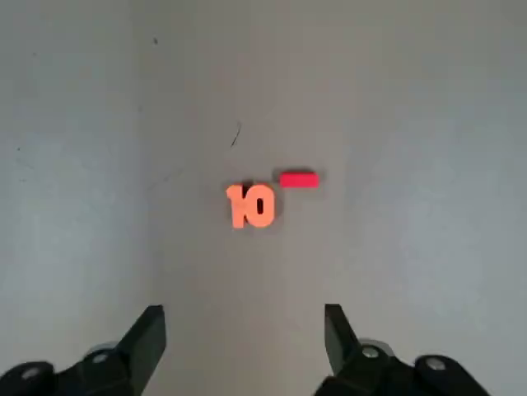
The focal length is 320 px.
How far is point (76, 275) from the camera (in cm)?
30.2
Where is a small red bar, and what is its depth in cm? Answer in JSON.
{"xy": [299, 180], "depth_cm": 26.3}
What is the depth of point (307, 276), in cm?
29.0
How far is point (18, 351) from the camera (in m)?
0.320
